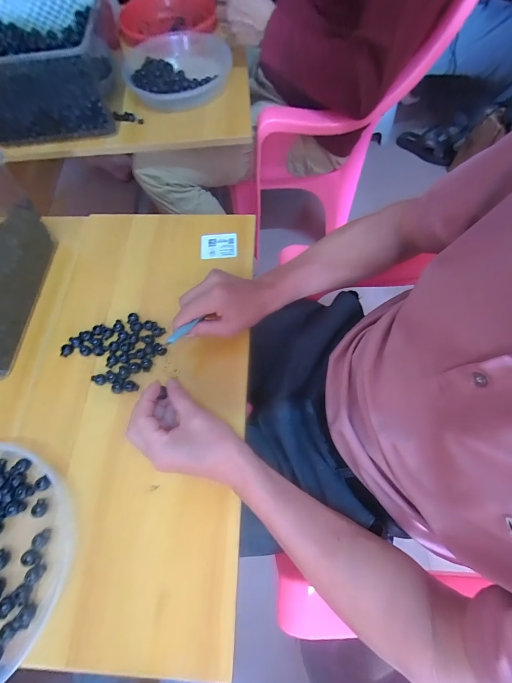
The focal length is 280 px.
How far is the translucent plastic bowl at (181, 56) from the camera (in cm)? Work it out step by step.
Opposite edges: (122, 70), (231, 70)
Actual span ≈ 23.6 cm
Span in pixels = 231 − 122 = 109 px
Distance = focal length × actual span / span in pixels = 280 × 23.6 / 109 = 60.6 cm
